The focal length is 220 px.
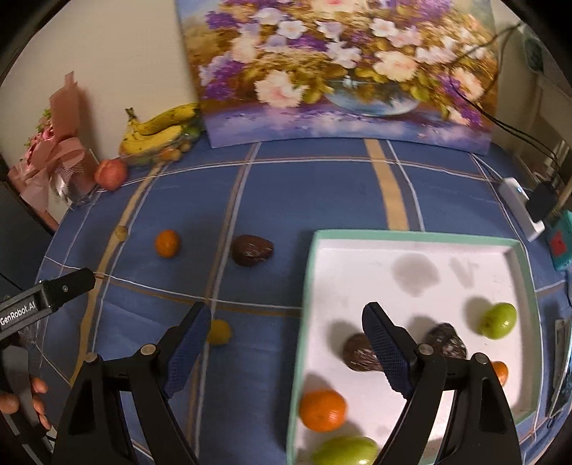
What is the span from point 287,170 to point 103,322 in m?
0.36

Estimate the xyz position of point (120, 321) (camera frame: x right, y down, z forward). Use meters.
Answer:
(-0.221, 0.101, 0.220)

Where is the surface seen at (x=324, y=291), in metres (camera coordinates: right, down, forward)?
(0.039, 0.045, 0.210)

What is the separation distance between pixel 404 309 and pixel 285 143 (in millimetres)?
319

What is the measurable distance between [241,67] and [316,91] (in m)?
0.13

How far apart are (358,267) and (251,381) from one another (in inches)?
6.12

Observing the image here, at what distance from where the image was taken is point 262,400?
0.536 ft

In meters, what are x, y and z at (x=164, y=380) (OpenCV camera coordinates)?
(-0.042, 0.047, 0.057)

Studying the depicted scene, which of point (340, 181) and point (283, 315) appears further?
point (340, 181)

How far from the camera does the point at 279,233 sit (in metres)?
0.25

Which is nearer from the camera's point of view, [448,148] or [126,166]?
[448,148]

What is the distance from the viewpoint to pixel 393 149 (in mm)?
315

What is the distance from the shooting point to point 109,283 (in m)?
0.25

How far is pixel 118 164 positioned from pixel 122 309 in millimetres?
350

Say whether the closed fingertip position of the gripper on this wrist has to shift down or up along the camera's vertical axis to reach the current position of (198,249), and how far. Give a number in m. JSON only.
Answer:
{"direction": "up", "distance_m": 0.032}

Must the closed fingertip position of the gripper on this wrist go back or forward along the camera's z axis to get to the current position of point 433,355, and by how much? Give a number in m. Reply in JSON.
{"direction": "back", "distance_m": 0.067}

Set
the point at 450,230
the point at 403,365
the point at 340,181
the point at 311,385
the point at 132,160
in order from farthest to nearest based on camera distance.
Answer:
the point at 132,160 > the point at 340,181 > the point at 450,230 > the point at 311,385 > the point at 403,365

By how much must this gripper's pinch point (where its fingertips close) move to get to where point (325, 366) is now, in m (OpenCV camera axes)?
(0.035, 0.071, 0.043)

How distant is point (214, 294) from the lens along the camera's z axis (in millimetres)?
227

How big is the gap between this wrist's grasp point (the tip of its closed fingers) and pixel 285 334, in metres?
0.08

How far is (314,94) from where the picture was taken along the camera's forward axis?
29.7cm

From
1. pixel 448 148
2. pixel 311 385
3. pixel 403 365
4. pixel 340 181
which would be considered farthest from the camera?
pixel 448 148

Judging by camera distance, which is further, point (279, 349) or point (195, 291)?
point (195, 291)

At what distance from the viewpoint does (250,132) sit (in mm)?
360

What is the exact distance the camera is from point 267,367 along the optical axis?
180 mm

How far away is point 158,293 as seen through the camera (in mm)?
236

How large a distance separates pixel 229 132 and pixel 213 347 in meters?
0.36
